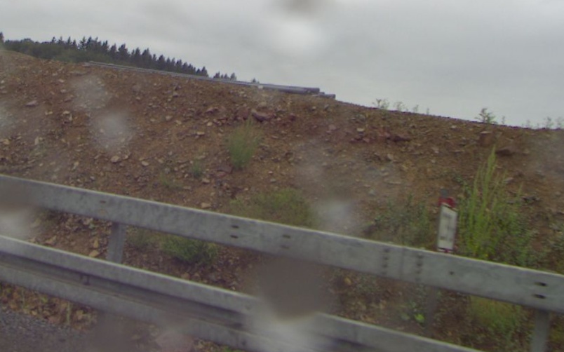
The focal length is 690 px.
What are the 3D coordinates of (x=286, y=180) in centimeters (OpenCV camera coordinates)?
(4, 6, 1177)

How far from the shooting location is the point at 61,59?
1678cm

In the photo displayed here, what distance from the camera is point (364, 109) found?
528 inches

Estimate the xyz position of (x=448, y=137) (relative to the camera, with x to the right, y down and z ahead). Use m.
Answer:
(2.74, -0.65, 12.46)

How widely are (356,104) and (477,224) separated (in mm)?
3996

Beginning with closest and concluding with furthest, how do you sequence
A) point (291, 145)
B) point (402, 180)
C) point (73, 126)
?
point (402, 180), point (291, 145), point (73, 126)

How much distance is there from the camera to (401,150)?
12176 mm

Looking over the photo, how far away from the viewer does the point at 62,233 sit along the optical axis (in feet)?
35.2

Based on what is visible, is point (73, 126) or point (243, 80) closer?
point (73, 126)

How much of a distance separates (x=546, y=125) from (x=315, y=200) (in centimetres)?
423

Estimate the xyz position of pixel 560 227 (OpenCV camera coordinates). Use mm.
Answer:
(3697, 657, 10367)

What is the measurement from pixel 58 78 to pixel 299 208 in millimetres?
7546

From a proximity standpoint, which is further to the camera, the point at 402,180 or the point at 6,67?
the point at 6,67

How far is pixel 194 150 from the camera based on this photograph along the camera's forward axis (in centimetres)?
1259

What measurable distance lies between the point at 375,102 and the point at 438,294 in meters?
9.73

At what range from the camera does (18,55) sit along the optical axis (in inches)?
738

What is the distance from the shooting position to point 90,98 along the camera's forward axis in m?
14.4

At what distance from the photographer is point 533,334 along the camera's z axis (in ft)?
27.6

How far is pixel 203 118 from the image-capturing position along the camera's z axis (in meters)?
13.5

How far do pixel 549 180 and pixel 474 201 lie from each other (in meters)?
1.64

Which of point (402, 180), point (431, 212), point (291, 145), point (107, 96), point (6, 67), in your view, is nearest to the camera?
point (431, 212)

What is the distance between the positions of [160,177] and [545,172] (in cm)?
602

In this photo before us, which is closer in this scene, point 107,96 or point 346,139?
point 346,139
